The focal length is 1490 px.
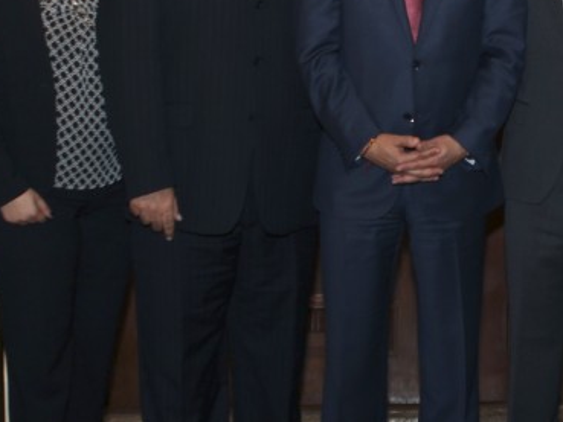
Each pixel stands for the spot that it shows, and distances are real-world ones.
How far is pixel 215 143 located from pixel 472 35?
0.65m

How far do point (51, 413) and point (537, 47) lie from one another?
1.49 m

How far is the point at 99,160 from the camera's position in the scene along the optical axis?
3.66 metres

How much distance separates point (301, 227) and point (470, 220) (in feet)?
1.39

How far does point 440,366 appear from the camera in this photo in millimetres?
3551

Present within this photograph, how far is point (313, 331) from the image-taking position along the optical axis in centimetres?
510

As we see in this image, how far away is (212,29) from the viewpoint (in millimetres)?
3489

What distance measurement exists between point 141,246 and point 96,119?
0.32 meters

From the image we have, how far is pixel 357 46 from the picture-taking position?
11.4ft

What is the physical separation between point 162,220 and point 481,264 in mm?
771

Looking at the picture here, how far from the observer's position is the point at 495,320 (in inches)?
199

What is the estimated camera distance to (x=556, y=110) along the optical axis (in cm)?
351

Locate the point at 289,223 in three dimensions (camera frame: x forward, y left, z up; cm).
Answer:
(361, -2, -3)

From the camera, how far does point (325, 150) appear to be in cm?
354

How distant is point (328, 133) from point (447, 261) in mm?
414

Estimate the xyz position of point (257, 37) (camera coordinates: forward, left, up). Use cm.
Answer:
(350, 6, 41)

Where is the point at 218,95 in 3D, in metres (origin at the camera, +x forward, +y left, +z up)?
(3.50, 0.14, 0.27)

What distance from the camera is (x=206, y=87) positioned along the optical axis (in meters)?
3.50
